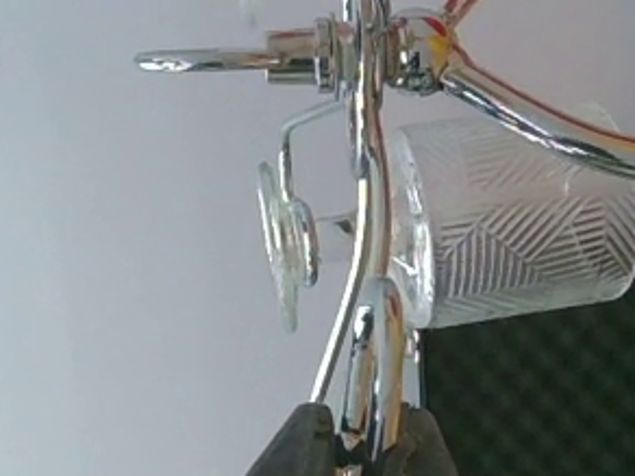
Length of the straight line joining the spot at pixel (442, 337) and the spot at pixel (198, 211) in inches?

about 9.0 inches

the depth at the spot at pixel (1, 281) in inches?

about 31.2 inches

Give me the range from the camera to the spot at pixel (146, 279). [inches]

about 31.3 inches

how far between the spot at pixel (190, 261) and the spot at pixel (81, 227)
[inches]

about 3.7 inches

